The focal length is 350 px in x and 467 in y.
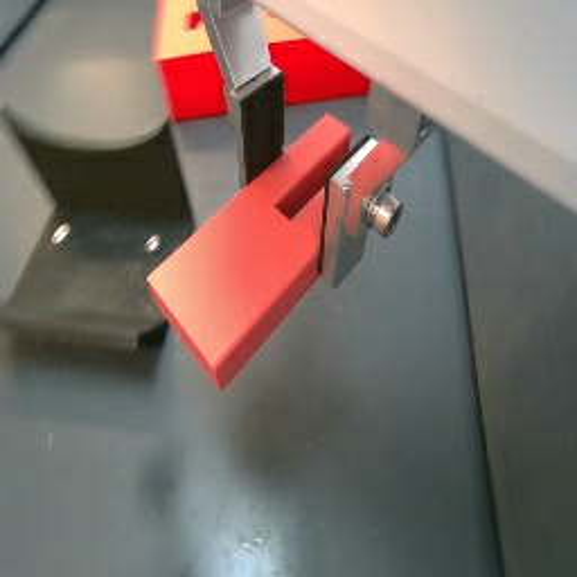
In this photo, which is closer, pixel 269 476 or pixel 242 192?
pixel 242 192

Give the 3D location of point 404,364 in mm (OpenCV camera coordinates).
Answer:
(80, 37, 230)

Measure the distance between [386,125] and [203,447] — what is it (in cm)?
17.0

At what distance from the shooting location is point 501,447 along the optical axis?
0.192m

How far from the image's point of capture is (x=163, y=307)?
12.9 cm

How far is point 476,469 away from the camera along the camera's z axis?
20.1 cm

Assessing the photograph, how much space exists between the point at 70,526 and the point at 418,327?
23.1 centimetres

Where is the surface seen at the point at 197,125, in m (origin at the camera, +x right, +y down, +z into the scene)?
(-0.083, -0.120, 0.342)

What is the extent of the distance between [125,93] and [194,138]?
0.102 meters

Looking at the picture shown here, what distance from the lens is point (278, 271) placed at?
0.426ft

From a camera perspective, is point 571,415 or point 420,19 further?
point 571,415

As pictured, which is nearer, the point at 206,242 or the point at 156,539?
the point at 206,242

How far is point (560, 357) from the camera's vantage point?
0.603 ft

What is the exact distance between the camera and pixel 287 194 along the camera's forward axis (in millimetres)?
149

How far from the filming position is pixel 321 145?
0.529 feet

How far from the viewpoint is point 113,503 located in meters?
0.200

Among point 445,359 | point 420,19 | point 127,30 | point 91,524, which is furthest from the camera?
point 127,30

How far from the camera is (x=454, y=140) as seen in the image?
0.999ft

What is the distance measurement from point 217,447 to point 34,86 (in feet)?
1.215

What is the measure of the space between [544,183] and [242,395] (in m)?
0.190

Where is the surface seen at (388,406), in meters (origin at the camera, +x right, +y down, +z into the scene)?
(0.066, 0.055, 0.218)

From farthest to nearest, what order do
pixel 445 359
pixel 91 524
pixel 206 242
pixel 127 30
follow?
pixel 127 30
pixel 445 359
pixel 91 524
pixel 206 242

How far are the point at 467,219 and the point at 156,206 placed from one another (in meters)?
0.238
